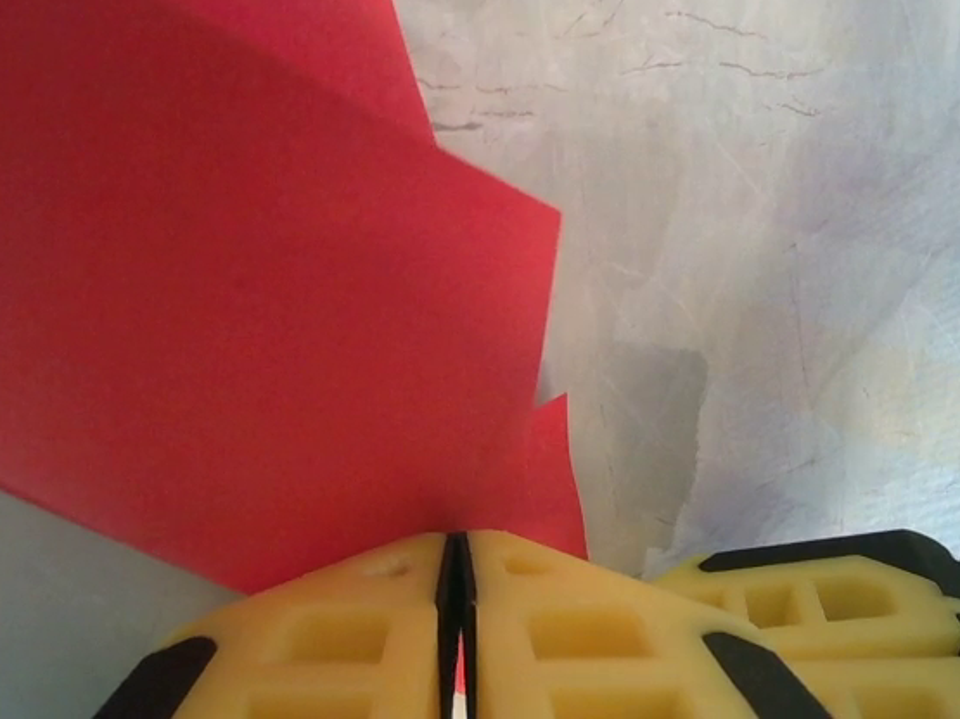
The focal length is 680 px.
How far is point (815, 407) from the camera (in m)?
0.15
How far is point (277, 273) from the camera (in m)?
0.07
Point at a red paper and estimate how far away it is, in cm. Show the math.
Pixel: (222, 320)
Opposite edges: (68, 515), (273, 58)
Size in the image = sqrt((273 - 68)**2 + (515 - 58)**2) = 501 px
Actual size ~ 4.7 cm
Depth = focal length * actual size / size in the image = 680 * 4.7 / 501 = 6.4 cm
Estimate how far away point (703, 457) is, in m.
0.13
